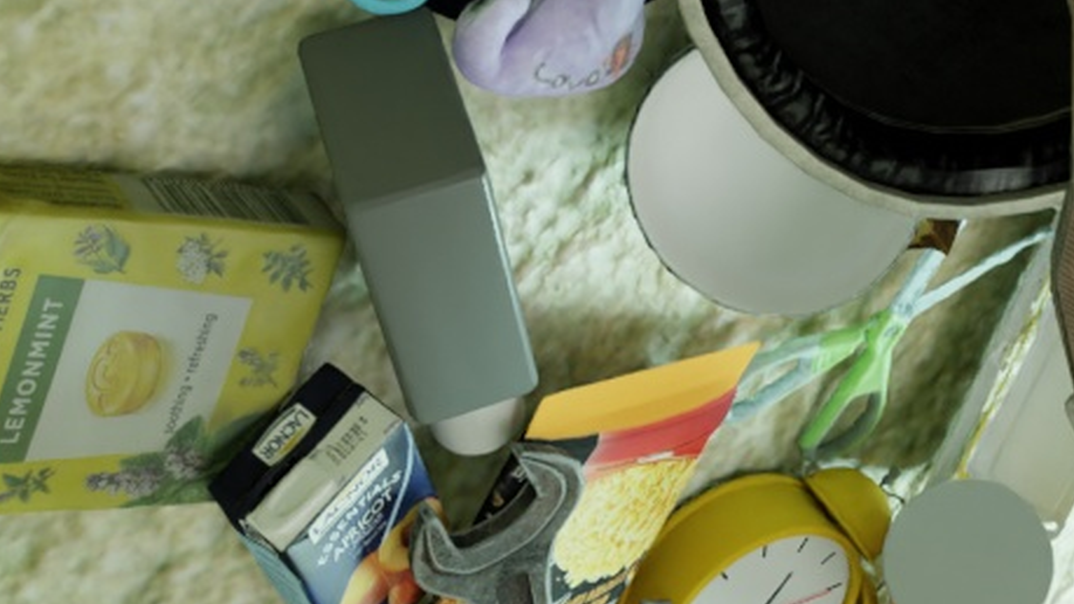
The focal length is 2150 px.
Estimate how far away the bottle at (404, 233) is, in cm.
74.0
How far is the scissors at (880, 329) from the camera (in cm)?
95.8
